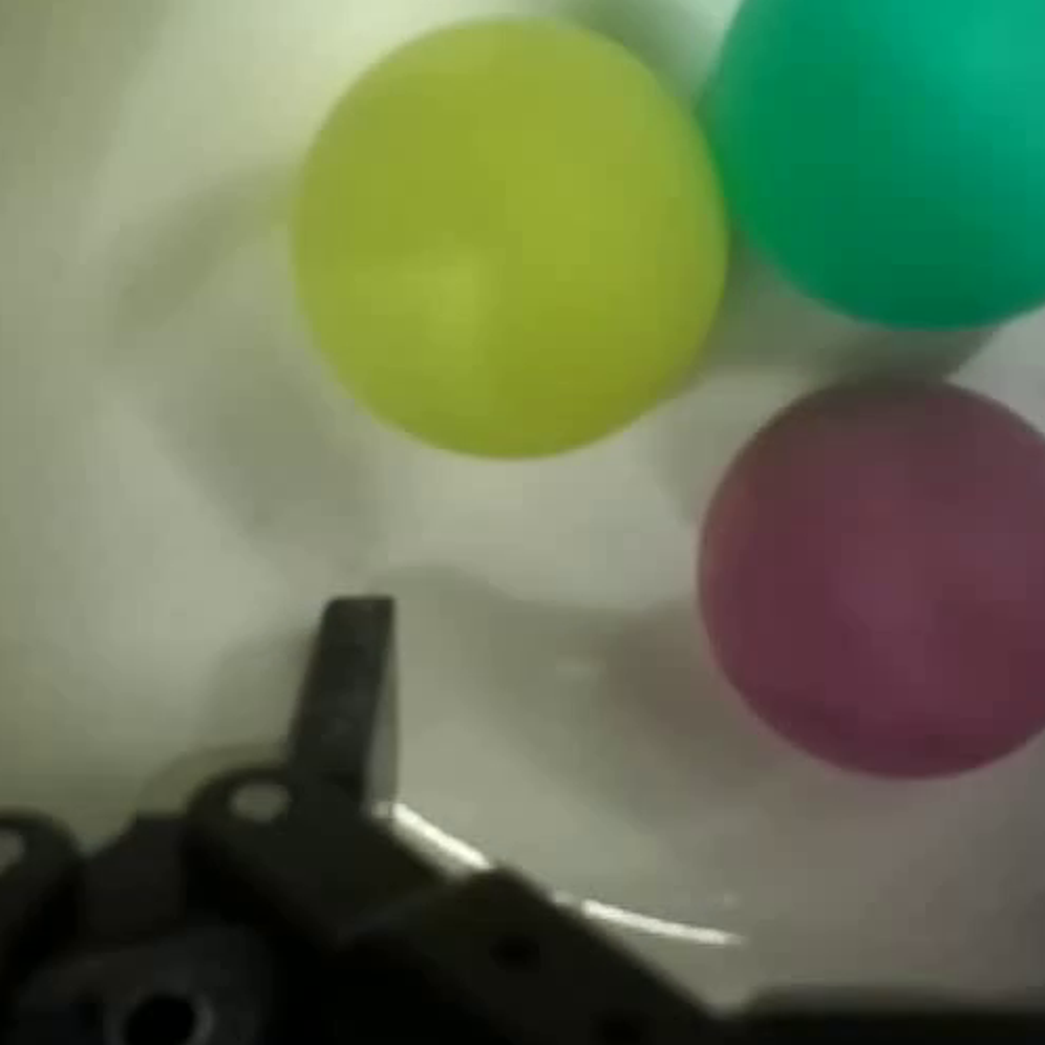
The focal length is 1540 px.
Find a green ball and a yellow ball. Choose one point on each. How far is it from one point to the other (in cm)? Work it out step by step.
Green ball: at (951, 78), depth ≈ 12.0 cm
Yellow ball: at (513, 242), depth ≈ 13.3 cm
Offset in the image plane ≈ 3.6 cm
Depth offset = 13.3 − 12.0 = 1.3 cm
Distance = √(offset in the image plane² + depth offset²) = √(3.6² + 1.3²) = 3.8 cm
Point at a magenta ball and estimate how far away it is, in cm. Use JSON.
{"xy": [941, 498], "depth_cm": 13.9}
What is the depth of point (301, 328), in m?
0.159
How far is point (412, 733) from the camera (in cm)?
16.9
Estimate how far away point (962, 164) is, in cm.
12.2
